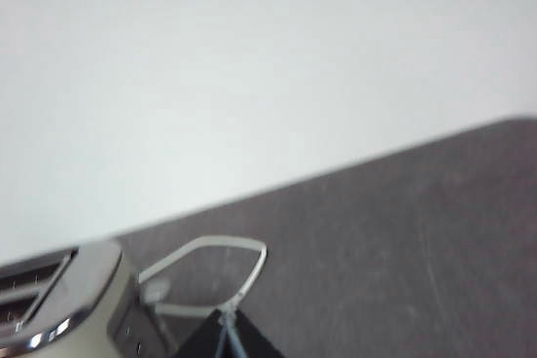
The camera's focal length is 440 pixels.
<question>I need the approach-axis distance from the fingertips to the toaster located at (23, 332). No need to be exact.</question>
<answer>Approx. 16 centimetres.</answer>
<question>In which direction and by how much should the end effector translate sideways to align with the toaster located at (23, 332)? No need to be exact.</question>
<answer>Roughly 15 centimetres left for the toaster located at (23, 332).</answer>
